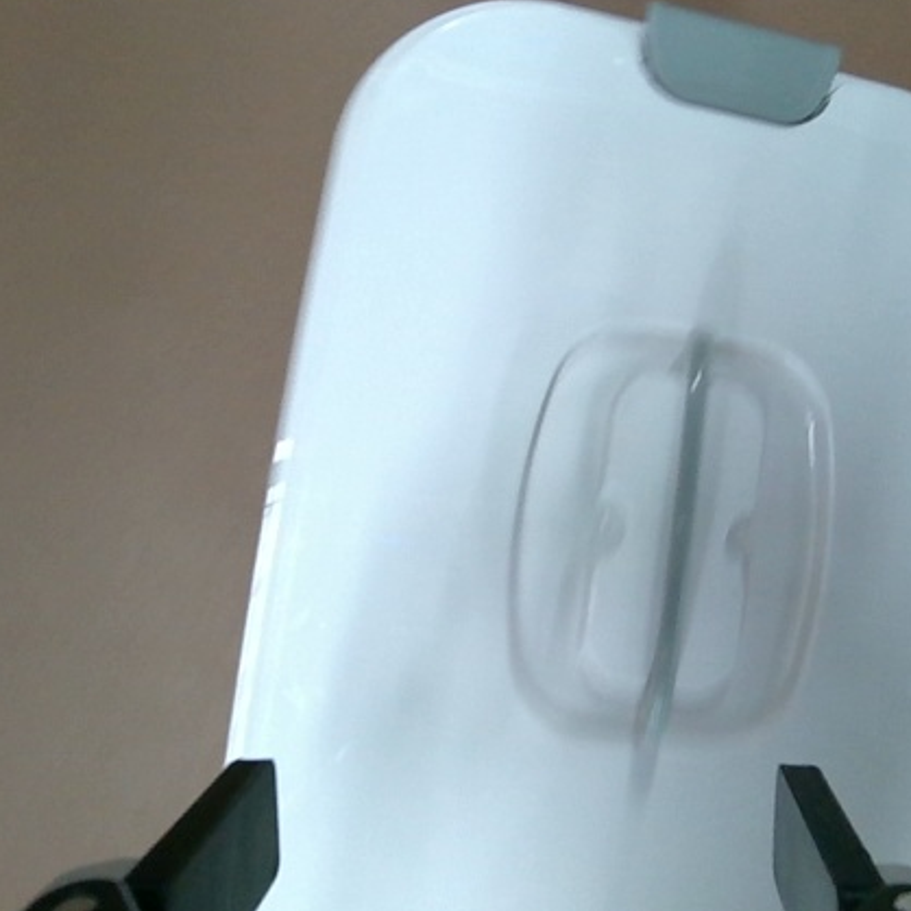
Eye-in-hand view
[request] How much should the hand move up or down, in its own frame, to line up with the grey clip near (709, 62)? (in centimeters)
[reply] 19.1 up
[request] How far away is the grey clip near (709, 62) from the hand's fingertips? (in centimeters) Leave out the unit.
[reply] 24.7
